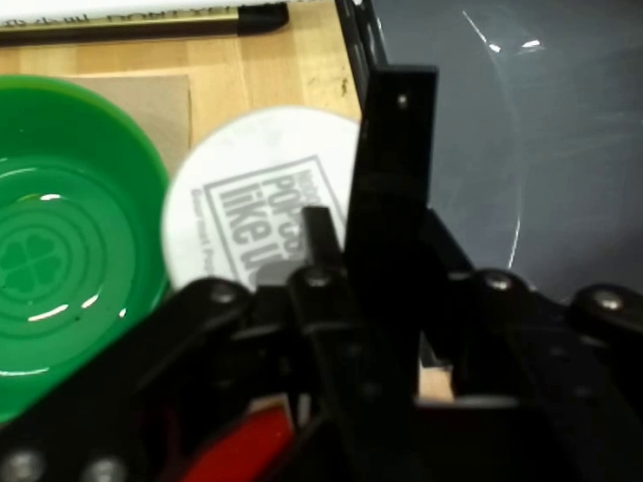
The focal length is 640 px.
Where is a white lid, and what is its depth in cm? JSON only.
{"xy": [271, 166], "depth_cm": 19.2}
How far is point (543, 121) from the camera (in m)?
0.295
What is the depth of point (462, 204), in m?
0.278
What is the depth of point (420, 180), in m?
0.145
